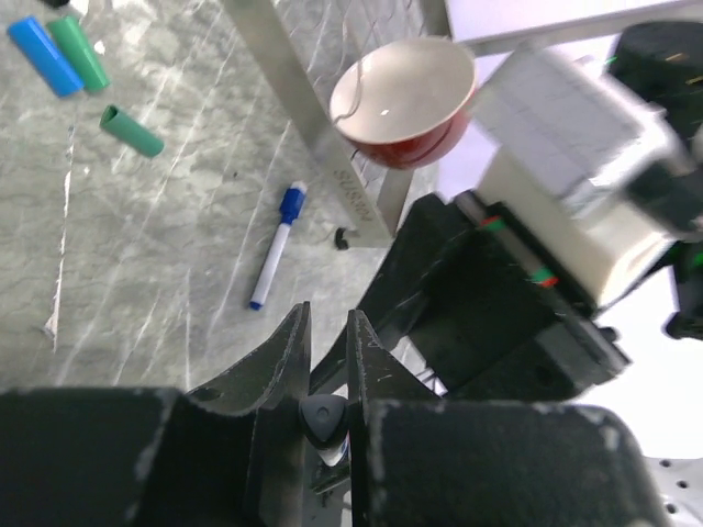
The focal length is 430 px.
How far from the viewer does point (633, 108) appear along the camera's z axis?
0.296 feet

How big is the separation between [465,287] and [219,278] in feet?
0.607

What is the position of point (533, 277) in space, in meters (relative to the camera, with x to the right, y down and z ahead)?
(0.059, 0.004, 0.138)

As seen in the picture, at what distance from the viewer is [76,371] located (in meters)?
0.209

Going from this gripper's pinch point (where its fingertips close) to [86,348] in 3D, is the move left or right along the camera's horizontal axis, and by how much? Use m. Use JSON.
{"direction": "left", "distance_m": 0.126}

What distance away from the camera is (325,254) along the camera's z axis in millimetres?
416

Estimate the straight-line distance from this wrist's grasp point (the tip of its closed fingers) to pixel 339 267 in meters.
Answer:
0.293

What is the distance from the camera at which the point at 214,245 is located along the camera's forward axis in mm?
286

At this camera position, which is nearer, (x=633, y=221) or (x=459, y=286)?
(x=633, y=221)

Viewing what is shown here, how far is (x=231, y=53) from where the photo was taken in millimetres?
289

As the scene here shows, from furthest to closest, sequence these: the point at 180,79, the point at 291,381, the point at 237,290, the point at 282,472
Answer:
the point at 237,290, the point at 180,79, the point at 291,381, the point at 282,472

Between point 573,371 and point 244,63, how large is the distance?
0.930 feet

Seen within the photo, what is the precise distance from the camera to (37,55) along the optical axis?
180 mm

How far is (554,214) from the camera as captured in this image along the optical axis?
133 mm

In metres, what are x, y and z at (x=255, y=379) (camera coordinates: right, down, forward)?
(-0.019, 0.022, 0.084)

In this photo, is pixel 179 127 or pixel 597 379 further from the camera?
pixel 179 127

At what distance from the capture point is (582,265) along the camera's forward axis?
0.435 ft

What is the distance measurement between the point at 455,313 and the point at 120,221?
0.177 m

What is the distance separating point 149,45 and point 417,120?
0.628 feet

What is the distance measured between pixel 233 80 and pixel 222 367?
19.8cm

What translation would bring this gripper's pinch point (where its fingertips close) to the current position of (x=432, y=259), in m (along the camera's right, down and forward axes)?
(0.035, -0.020, 0.001)

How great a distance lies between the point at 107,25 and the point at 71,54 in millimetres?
33

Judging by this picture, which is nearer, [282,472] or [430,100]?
[282,472]

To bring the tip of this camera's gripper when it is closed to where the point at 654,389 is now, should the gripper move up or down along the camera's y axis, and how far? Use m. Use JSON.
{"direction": "down", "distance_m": 0.159}

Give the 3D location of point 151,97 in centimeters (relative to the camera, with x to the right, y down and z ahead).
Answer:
(-11.0, -9.4, 23.7)

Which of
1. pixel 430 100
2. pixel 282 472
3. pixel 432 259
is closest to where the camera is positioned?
pixel 282 472

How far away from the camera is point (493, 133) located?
0.105 metres
